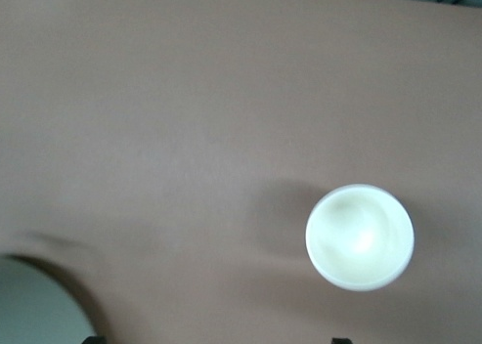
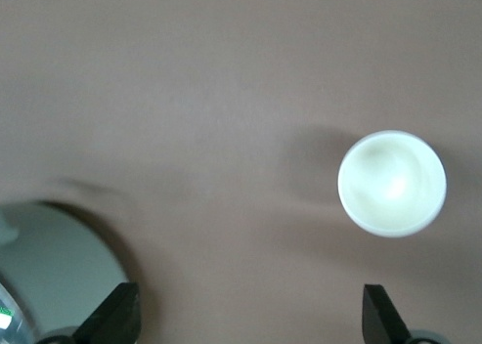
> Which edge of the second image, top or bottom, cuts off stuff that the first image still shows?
top
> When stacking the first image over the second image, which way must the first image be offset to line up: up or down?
up
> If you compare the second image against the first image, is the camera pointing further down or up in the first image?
up
